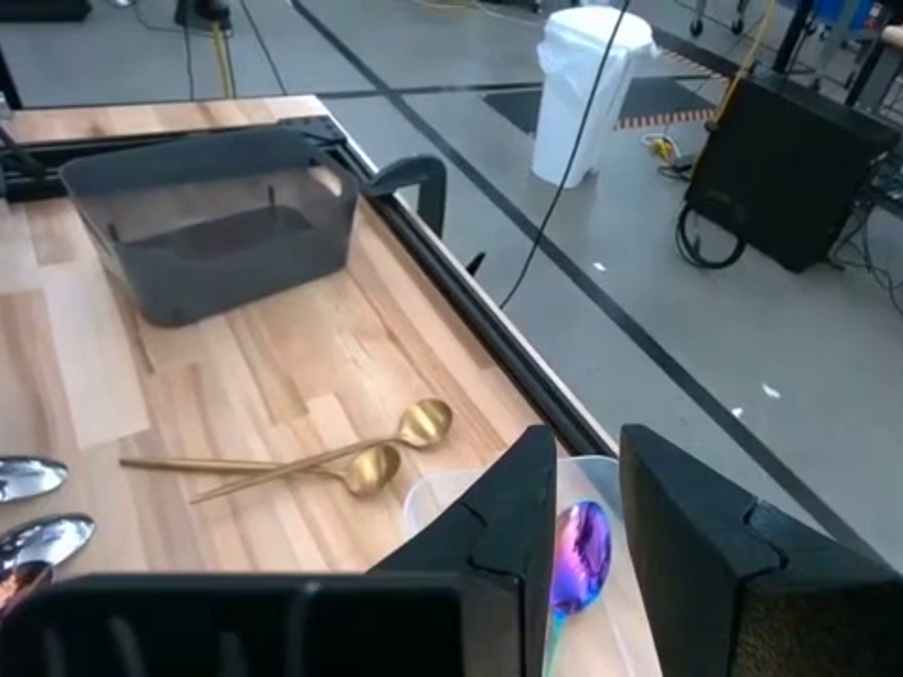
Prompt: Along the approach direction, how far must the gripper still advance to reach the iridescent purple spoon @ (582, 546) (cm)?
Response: about 20.2 cm

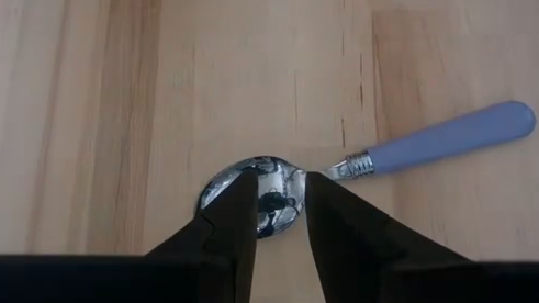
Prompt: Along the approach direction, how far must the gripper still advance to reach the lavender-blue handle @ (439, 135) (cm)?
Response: about 5.9 cm

